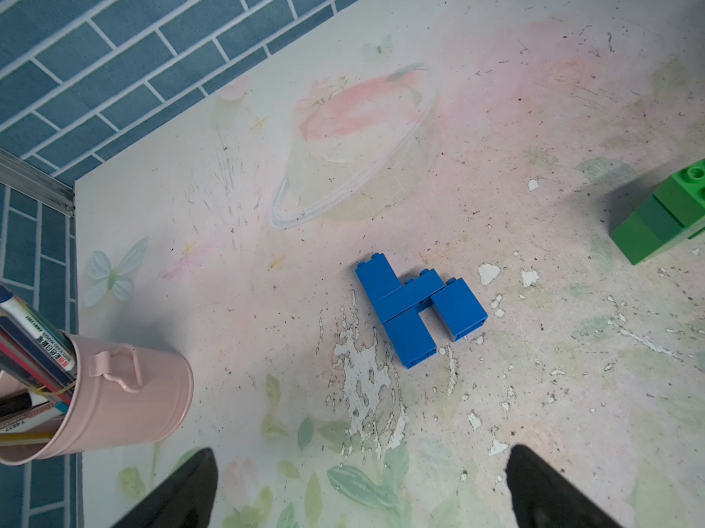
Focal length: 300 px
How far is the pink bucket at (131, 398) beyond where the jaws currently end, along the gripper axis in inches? 5.0
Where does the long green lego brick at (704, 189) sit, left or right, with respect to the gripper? right
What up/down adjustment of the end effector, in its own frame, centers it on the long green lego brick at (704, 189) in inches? up by 2.1
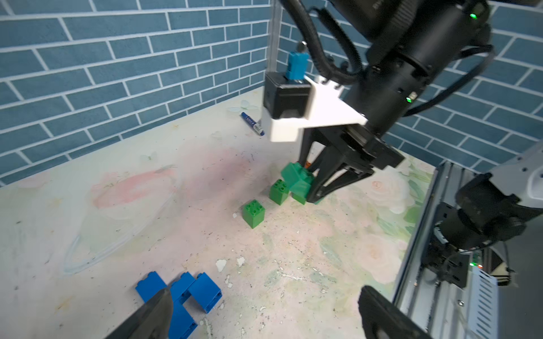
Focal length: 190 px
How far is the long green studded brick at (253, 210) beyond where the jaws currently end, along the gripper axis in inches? 9.6
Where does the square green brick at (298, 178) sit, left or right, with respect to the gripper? right
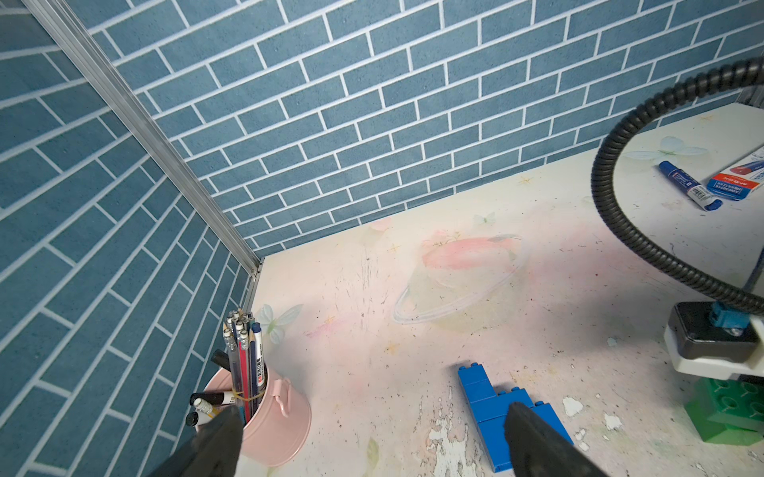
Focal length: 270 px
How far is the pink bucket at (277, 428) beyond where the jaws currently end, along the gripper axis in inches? 5.3
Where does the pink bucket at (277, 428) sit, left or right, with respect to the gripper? left
